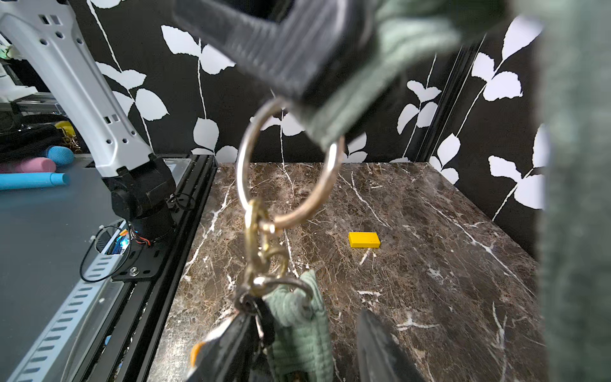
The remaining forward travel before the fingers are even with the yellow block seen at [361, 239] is 29 cm.
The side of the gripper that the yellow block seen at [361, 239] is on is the right.
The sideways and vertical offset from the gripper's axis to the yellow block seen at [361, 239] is 12 cm to the right and 18 cm down.
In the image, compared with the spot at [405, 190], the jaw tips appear lower.
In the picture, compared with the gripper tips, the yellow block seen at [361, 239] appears higher.
